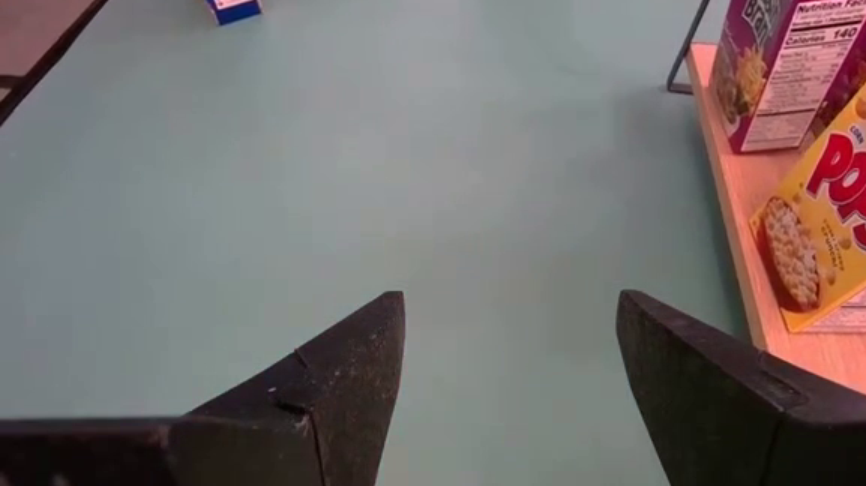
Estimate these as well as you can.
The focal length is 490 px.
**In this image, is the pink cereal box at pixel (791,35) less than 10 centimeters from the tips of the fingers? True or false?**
False

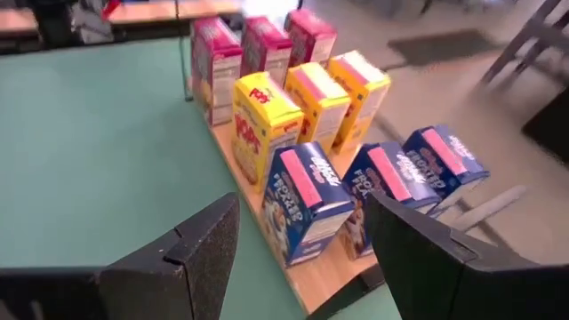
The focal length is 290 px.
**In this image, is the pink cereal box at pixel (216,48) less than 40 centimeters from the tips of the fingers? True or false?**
True

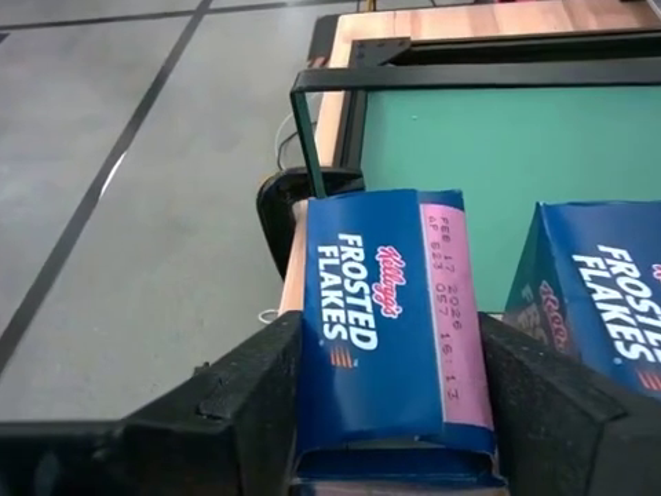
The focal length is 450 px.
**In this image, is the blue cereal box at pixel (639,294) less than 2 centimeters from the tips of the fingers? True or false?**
False

